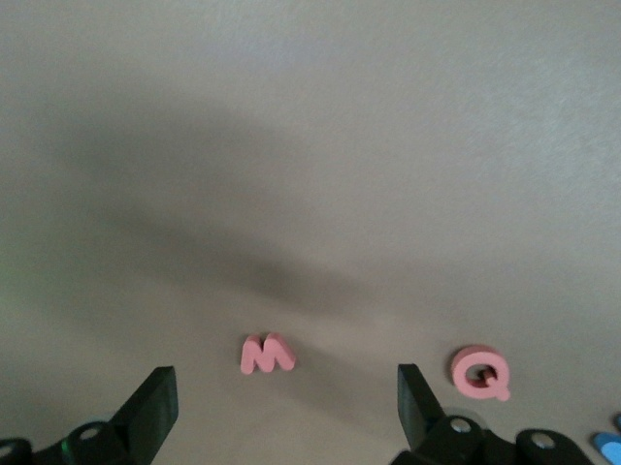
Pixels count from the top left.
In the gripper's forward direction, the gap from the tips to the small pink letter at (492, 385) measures 0.055 m.
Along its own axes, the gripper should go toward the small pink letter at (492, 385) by 0.120 m right and 0.038 m down.
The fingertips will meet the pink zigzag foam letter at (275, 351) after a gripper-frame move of 0.013 m left, 0.024 m down and 0.074 m forward.
